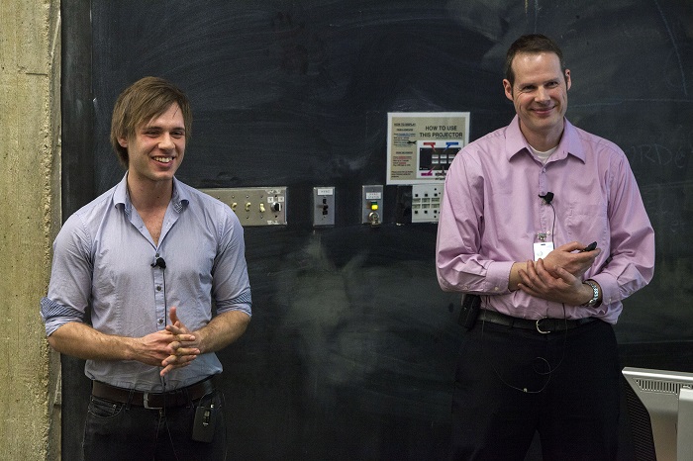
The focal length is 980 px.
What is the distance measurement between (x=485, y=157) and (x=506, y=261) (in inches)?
15.5

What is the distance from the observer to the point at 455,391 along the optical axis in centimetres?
349

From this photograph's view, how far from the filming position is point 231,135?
4.02m

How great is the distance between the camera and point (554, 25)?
4320 mm

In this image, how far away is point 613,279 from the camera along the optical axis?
336cm

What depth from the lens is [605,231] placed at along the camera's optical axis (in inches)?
136

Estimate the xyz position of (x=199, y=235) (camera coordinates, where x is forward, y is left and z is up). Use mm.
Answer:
(3111, 469, -17)

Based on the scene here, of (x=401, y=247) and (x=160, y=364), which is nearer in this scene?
(x=160, y=364)

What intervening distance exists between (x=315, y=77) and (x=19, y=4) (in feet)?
3.93

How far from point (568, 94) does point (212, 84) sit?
159 centimetres

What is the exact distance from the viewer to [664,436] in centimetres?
207

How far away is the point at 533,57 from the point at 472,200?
54 centimetres

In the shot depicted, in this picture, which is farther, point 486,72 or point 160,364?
point 486,72

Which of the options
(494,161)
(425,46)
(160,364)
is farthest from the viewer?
(425,46)

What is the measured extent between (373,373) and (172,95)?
69.1 inches

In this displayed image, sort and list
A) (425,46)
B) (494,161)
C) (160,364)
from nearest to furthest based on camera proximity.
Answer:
(160,364)
(494,161)
(425,46)

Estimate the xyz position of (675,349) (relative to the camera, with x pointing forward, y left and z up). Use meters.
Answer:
(4.55, -1.54, -0.56)

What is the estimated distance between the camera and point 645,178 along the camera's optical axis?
14.6 feet

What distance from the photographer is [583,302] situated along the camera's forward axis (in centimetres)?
329

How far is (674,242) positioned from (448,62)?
4.44 feet

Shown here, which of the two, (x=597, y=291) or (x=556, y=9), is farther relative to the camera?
(x=556, y=9)

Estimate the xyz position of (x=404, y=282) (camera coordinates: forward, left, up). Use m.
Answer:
(4.27, -0.25, -0.23)

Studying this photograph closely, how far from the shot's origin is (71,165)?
385 cm
